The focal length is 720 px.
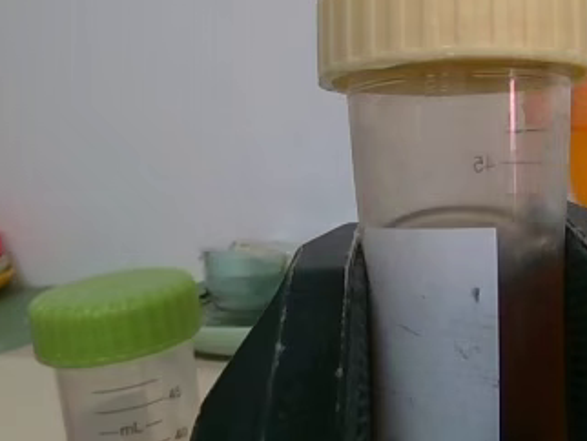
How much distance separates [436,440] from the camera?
7.6cm

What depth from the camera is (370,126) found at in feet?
0.261

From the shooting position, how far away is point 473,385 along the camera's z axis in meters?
0.074

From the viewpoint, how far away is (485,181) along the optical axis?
0.074 meters

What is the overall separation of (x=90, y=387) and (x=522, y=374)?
101 millimetres

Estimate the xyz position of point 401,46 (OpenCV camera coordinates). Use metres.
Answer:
(0.011, -0.017, 0.070)

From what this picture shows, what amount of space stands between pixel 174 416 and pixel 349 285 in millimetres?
91

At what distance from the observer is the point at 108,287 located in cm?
16.2

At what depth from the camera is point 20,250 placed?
0.798m

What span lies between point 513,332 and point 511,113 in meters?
0.023

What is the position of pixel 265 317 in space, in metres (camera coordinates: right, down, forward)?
(-0.003, 0.010, 0.074)

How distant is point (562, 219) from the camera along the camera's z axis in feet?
0.262

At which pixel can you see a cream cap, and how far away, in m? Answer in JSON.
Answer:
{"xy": [458, 20], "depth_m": 0.068}

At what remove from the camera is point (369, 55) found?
2.86 inches
